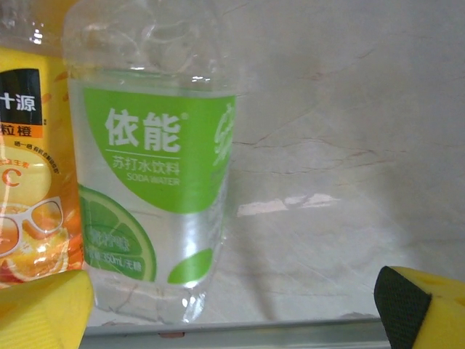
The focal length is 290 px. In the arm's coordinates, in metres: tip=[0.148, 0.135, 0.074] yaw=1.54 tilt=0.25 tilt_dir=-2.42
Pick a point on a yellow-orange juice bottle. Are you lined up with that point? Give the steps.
Yellow-orange juice bottle: at (41, 240)
Going straight down, the gripper lands at: (253, 208)
Offset right in the image ≈ -0.090 m
Offset up in the image ≈ -0.002 m
Image right, in the arm's axes = (cos(yaw), sin(yaw)) = (cos(1.54), sin(1.54)) = (0.031, 1.000)
Image up, in the arm's axes = (-sin(yaw), cos(yaw)) = (-1.000, 0.031)
Move = offset right · image right + offset up · image up = -0.090 · (0.031, 1.000) + (-0.002) · (-1.000, 0.031) = (-0.001, -0.090) m
Target = tip + move = (0.148, 0.135) + (-0.001, -0.090) = (0.147, 0.045) m
Distance to move = √((-0.001)² + (-0.090)²) = 0.090 m
Lined up (within 0.02 m)? 0.090 ≥ 0.02, so no
